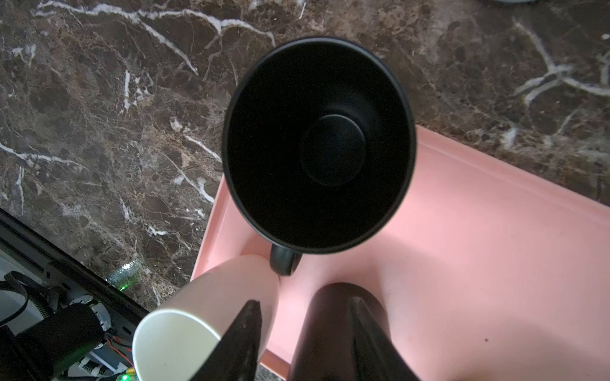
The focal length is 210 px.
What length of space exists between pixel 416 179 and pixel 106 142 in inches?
13.57

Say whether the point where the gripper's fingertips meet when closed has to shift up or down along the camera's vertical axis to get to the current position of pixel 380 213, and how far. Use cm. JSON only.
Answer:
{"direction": "up", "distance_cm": 4.0}

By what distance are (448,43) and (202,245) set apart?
0.278 m

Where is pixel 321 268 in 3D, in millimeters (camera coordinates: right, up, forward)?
(17, -73, 212)

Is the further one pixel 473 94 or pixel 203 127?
pixel 203 127

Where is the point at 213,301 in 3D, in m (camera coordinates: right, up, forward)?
(-0.059, -0.069, 0.140)

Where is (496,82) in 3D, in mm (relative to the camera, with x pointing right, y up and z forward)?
(143, 75, 160)

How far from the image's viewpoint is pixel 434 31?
165 millimetres

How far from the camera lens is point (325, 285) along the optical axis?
0.214 meters

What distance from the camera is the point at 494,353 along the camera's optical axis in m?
0.185

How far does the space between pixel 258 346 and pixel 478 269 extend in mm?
188

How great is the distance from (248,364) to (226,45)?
23.4cm

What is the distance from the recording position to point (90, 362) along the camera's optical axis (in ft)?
0.993

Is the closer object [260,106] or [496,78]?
[260,106]

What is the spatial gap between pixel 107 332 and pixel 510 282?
0.466 m

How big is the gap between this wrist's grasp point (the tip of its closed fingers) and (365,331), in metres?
0.031

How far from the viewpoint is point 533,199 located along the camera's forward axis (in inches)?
6.40

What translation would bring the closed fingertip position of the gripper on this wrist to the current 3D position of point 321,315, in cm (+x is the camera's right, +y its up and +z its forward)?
(1.5, -4.5, 7.8)

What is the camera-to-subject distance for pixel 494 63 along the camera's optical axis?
15.9 centimetres

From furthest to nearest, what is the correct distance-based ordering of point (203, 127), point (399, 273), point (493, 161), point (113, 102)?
point (113, 102)
point (203, 127)
point (399, 273)
point (493, 161)

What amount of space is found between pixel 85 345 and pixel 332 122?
391 mm

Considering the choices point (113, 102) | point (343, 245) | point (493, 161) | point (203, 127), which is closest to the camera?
point (343, 245)

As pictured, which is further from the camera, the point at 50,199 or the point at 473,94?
the point at 50,199

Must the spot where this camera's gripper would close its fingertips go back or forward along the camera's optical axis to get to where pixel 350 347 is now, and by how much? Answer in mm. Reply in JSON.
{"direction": "forward", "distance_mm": 45}

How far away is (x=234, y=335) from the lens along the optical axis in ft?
0.233

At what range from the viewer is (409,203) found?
18.4 centimetres

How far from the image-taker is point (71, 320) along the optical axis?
26.1cm
